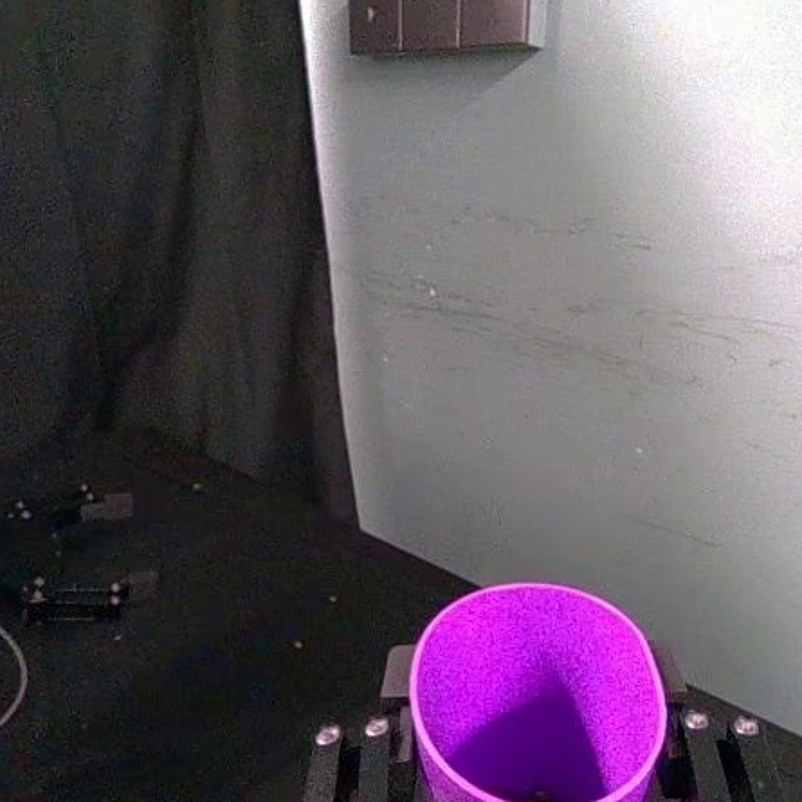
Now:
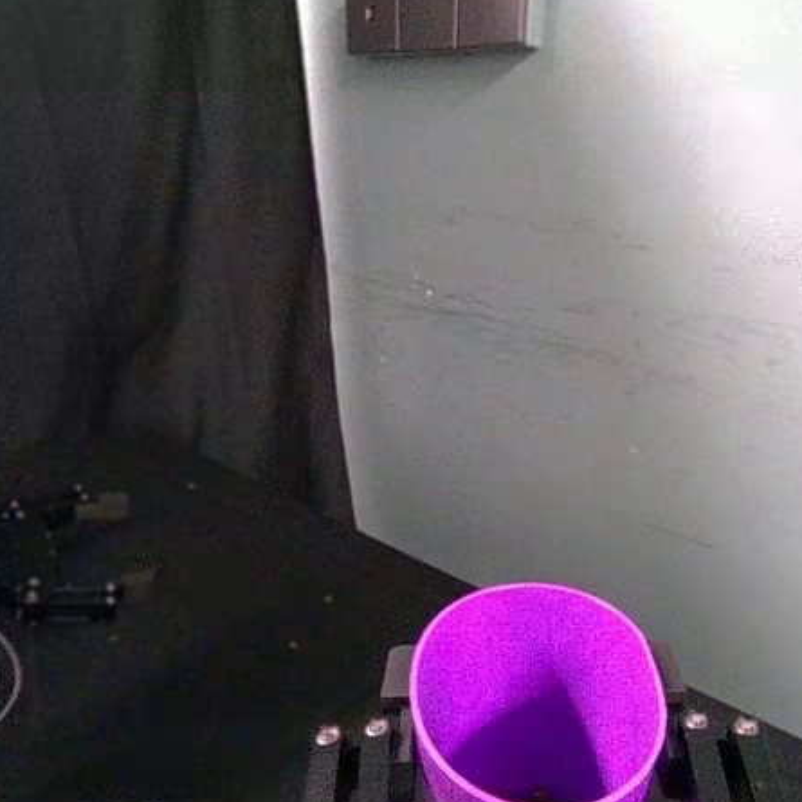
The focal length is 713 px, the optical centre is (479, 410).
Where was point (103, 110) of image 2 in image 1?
[107, 110]
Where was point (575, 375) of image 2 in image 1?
[578, 375]
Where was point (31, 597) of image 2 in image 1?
[37, 597]
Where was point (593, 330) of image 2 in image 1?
[596, 330]
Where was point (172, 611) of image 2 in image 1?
[176, 611]
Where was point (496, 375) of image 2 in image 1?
[499, 375]
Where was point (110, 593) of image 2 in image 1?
[115, 593]
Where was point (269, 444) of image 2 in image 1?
[272, 443]
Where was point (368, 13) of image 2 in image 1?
[371, 13]
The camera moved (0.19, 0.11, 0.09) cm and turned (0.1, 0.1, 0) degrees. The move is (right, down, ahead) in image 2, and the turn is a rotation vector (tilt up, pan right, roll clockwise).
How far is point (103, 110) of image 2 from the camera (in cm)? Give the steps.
Same point in image 1: (107, 110)
Lens distortion: small
Corrected for the turn = (107, 110) rotated by (-0.1, -0.1, 0) degrees = (106, 111)
Parallax in x = 106 − 103 = 3 px, too small to triangulate
Depth by eye ≈ 81.4 cm
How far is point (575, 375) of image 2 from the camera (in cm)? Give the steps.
Same point in image 1: (578, 375)
Lens distortion: small
Corrected for the turn = (578, 375) rotated by (-0.1, -0.1, 0) degrees = (577, 376)
Parallax in x = 577 − 575 = 2 px, too small to triangulate
Depth by eye ≈ 86.1 cm
